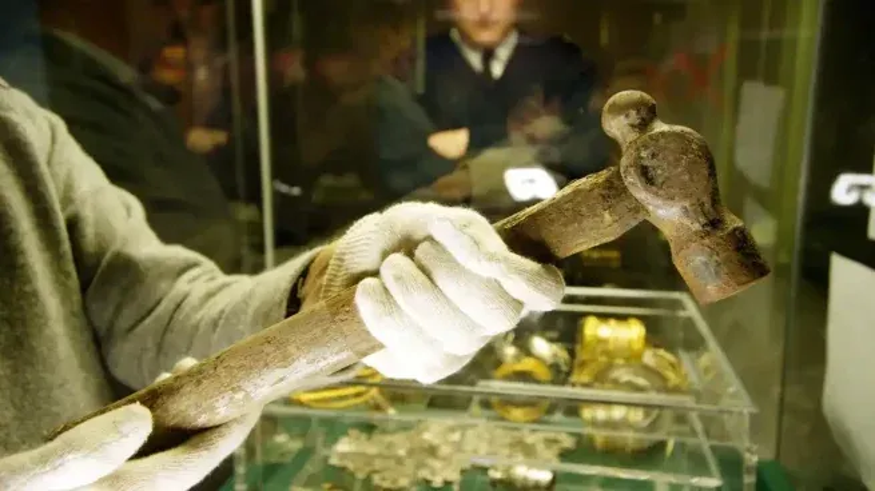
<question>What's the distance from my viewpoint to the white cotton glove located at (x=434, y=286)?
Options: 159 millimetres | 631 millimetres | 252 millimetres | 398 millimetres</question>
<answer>631 millimetres</answer>
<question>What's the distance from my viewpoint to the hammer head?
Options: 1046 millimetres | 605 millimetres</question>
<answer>605 millimetres</answer>
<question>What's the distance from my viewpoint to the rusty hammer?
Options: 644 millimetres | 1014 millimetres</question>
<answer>644 millimetres</answer>
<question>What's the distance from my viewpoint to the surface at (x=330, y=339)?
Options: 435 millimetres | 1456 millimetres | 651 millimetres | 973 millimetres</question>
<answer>651 millimetres</answer>
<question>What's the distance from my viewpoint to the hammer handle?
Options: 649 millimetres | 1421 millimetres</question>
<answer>649 millimetres</answer>
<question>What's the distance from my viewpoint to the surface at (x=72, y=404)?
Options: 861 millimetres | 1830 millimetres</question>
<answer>861 millimetres</answer>
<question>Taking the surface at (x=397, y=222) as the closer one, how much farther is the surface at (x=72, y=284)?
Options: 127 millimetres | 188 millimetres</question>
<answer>188 millimetres</answer>
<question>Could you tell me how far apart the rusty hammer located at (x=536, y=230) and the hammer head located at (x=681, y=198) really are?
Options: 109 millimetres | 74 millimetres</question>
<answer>74 millimetres</answer>
